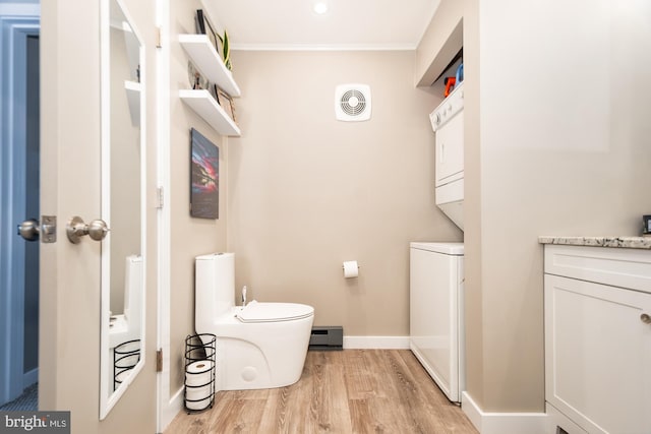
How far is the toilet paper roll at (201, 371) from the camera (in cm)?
163.6
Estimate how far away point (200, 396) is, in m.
1.62
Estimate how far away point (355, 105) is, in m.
2.54
